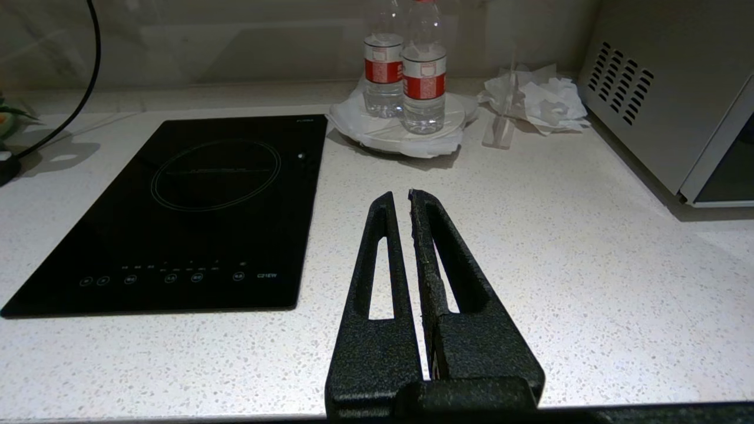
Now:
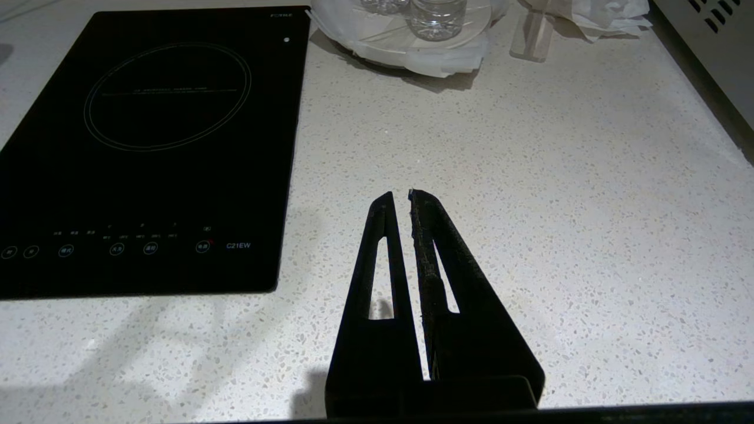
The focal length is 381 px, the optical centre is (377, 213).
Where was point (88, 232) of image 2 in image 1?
[149, 266]
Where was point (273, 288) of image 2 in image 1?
[293, 307]
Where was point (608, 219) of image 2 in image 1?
[563, 256]
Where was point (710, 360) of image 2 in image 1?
[653, 357]
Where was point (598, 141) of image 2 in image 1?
[553, 202]
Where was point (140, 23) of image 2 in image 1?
[197, 127]
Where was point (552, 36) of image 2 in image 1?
[514, 131]
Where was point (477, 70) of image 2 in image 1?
[456, 154]
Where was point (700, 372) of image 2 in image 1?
[645, 366]
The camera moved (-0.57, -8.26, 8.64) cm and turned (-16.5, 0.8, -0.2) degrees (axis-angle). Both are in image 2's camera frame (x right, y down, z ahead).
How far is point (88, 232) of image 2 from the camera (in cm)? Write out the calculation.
Same point in image 1: (149, 266)
Lens distortion: small
With the camera's turn undone = (149, 266) rotated by (16.5, -0.8, 0.2) degrees = (141, 155)
Shift in y = 155 - 232 = -77 px
Pixels from centre = 155 - 213 = -58 px
Depth = (focal length × move down - pixels from centre × move ahead) / shift = (381 × (-8.26) - (-58) × 8.64) / (-77) = (-3147.06 - (-501.12)) / (-77) = -2645.94 / (-77) = 34.4 cm
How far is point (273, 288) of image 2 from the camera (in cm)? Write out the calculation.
Same point in image 1: (293, 307)
Lens distortion: small
With the camera's turn undone = (293, 307) rotated by (16.5, -0.8, 0.2) degrees = (290, 195)
Shift in y = 195 - 288 = -93 px
Pixels from centre = 195 - 213 = -18 px
Depth = (focal length × move down - pixels from centre × move ahead) / shift = (381 × (-8.26) - (-18) × 8.64) / (-93) = (-3147.06 - (-155.52)) / (-93) = -2991.54 / (-93) = 32.2 cm
